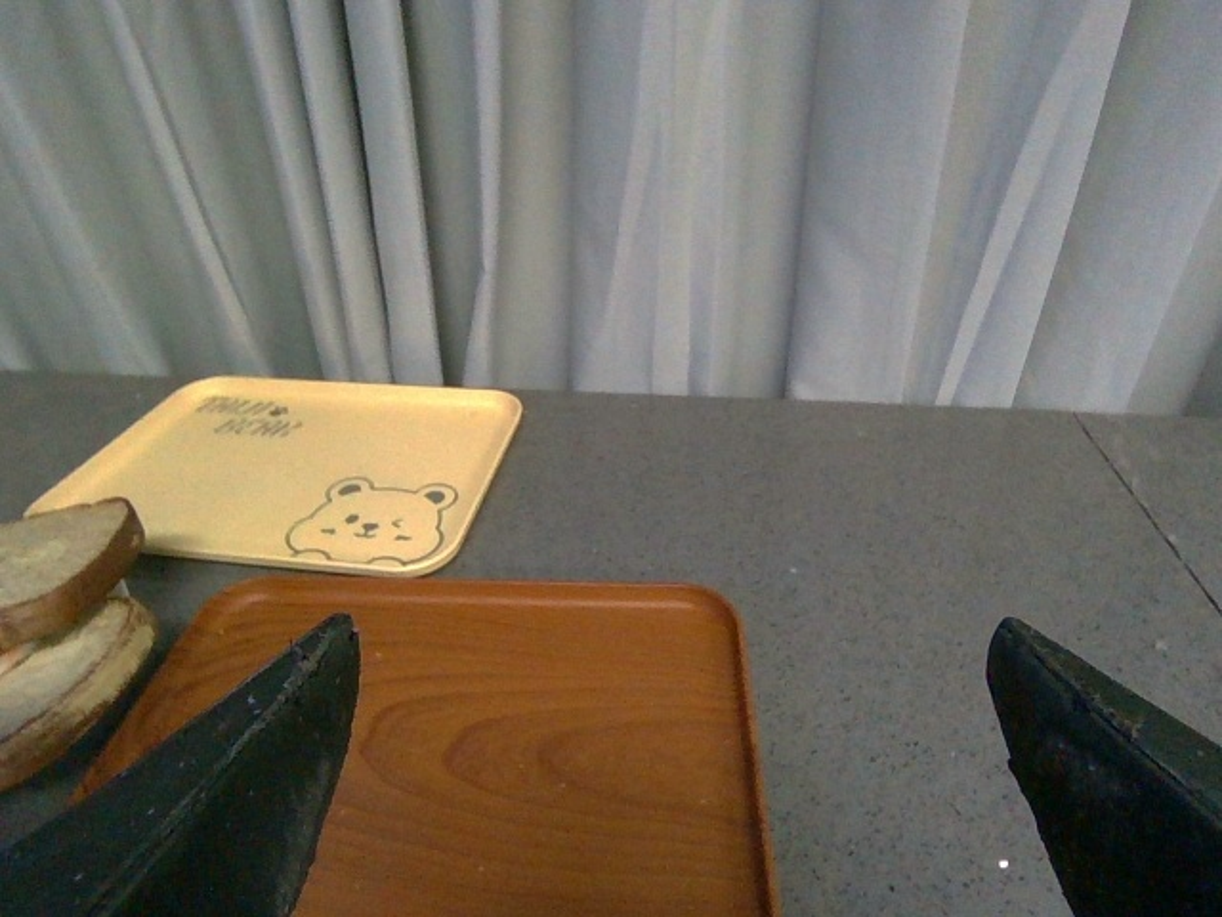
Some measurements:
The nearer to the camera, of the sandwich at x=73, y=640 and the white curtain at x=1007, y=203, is the sandwich.
